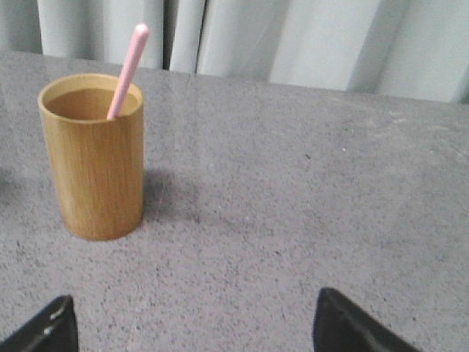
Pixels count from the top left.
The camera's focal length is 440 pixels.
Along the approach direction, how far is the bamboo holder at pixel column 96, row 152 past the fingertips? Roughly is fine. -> 24 centimetres
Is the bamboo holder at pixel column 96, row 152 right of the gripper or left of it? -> left
